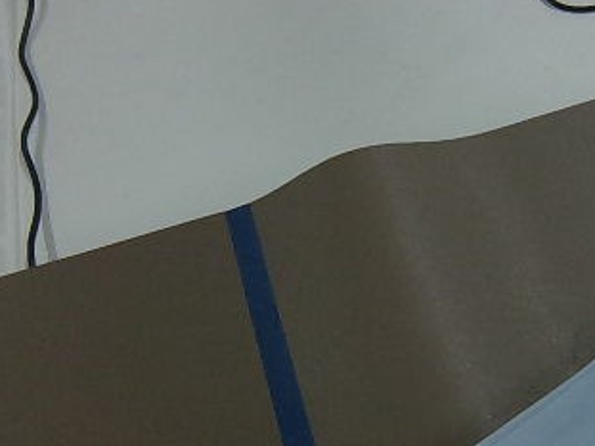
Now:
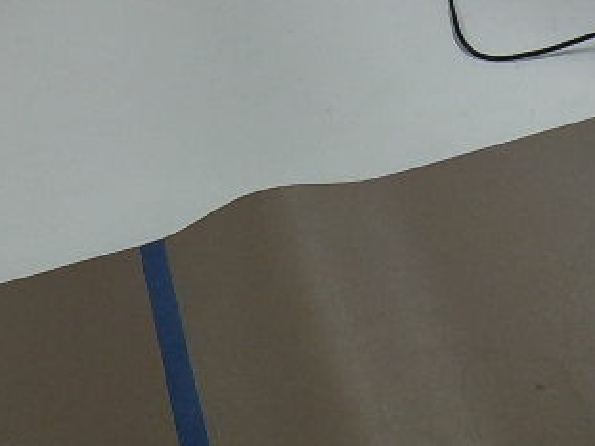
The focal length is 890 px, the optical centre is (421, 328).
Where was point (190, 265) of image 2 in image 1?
[279, 230]
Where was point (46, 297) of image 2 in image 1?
[131, 266]
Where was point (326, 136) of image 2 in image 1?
[402, 95]
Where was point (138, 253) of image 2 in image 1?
[224, 219]
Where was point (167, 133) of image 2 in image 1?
[238, 94]
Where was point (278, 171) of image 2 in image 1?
[353, 132]
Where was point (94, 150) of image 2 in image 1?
[164, 114]
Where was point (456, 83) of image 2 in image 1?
[537, 36]
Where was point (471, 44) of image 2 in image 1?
out of view
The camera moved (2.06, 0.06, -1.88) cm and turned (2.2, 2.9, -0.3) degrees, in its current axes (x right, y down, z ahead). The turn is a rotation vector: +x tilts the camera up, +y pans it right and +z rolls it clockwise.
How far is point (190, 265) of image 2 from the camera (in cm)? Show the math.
Same point in image 1: (279, 230)
Lens distortion: small
Corrected for the turn = (279, 230) rotated by (-2.2, -2.9, 0.3) degrees = (233, 263)
Disparity in x = 233 - 190 = 43 px
Pixels from centre = 233 - 421 = -188 px
Depth = (focal length * move right - pixels from centre * move ahead) / disparity = (890 * 2.06 - (-188) * (-1.88)) / 43 = (1833.4 - 353.44) / 43 = 1479.96 / 43 = 34.4 cm
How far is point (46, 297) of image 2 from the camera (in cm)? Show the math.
Same point in image 1: (131, 266)
Lens distortion: small
Corrected for the turn = (131, 266) rotated by (-2.2, -2.9, 0.3) degrees = (81, 298)
Disparity in x = 81 - 46 = 35 px
Pixels from centre = 81 - 421 = -340 px
Depth = (focal length * move right - pixels from centre * move ahead) / disparity = (890 * 2.06 - (-340) * (-1.88)) / 35 = (1833.4 - 639.2) / 35 = 1194.2 / 35 = 34.1 cm
